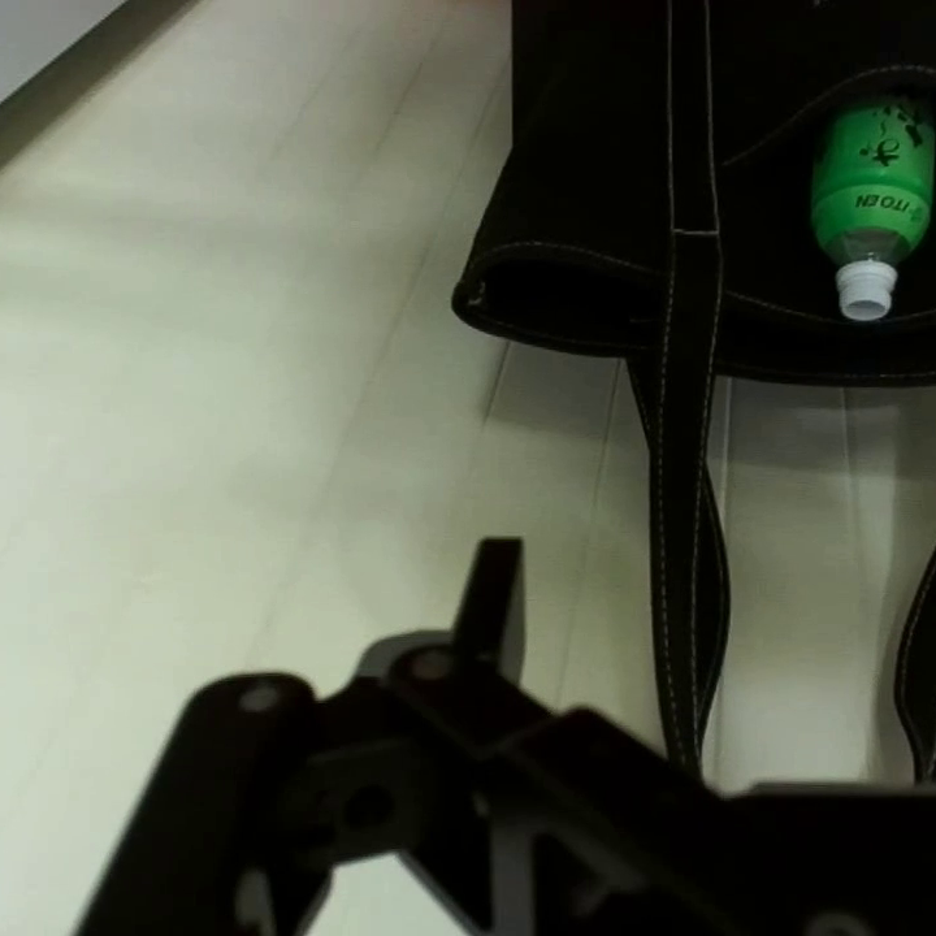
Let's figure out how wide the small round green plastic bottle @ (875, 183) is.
6.3 centimetres.

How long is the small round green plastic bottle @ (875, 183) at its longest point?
12.0 centimetres.

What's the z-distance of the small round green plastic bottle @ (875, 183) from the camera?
50.0 centimetres.

